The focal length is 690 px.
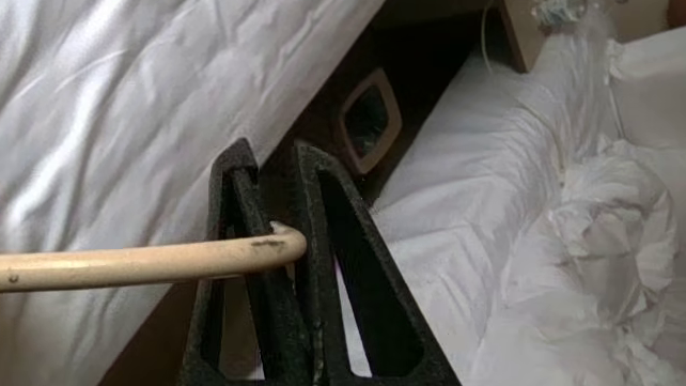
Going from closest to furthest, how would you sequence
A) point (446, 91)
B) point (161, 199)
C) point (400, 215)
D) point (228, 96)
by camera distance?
point (161, 199)
point (228, 96)
point (400, 215)
point (446, 91)

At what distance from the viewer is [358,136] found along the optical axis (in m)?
1.492

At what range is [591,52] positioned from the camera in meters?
1.750

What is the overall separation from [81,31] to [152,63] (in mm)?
79

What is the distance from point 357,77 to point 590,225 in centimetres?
53.4

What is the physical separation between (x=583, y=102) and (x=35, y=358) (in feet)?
4.743

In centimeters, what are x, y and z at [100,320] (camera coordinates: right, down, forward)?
(-21.0, 11.0, 57.7)

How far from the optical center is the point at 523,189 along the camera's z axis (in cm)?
140.4

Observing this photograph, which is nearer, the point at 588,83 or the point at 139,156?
the point at 139,156

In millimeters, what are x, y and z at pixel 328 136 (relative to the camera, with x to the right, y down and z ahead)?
(-37, -114, 1415)

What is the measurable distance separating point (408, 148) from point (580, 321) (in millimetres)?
520

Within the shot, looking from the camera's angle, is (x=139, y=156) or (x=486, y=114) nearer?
(x=139, y=156)

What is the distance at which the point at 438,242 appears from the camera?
1.271 m

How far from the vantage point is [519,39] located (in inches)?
62.92

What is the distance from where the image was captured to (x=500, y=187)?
1372mm

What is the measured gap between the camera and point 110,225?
0.582 meters

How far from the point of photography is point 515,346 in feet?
3.819
